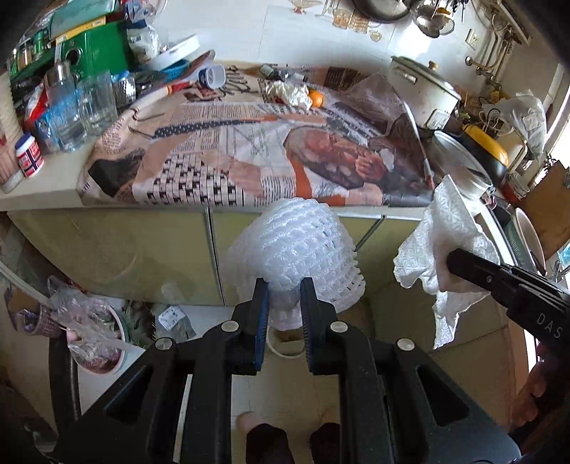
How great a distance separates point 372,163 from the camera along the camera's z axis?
1.224 ft

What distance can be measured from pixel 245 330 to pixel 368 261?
0.569 m

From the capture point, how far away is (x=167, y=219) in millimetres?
331

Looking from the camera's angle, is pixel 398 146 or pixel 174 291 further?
pixel 174 291

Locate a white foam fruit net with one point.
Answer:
(292, 255)

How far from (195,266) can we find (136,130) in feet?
1.104

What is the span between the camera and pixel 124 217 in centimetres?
30.6

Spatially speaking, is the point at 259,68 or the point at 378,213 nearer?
the point at 378,213

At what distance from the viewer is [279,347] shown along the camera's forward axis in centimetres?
75.3

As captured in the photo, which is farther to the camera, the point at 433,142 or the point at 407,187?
the point at 433,142

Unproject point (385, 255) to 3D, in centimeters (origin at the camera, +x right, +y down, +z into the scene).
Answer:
(27.7, 7.1, 56.5)

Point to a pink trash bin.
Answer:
[96,339]

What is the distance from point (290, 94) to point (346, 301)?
1.474 ft

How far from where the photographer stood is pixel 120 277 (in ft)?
1.706

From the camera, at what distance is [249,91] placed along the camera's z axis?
0.471m

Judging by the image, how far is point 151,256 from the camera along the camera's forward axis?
431 millimetres

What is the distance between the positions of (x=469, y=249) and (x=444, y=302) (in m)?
0.057

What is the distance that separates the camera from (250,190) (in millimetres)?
281

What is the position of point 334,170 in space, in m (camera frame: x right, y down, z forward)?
(0.077, -0.095, 0.333)
